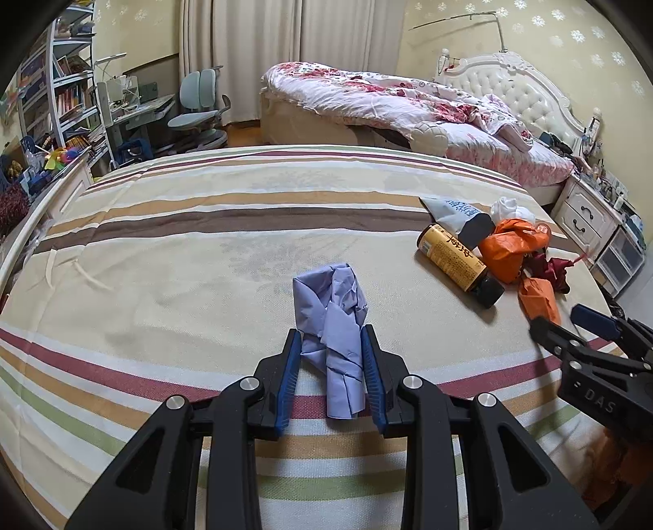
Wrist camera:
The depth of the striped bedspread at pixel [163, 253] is 16cm.
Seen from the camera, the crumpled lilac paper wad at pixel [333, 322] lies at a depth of 11cm.
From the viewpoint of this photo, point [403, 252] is 18cm away.
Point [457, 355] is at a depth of 12cm.
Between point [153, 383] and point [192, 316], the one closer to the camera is point [153, 383].
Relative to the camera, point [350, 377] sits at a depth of 10cm.
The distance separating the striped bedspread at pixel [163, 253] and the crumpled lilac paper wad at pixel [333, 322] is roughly 15cm.
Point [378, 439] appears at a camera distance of 10cm.
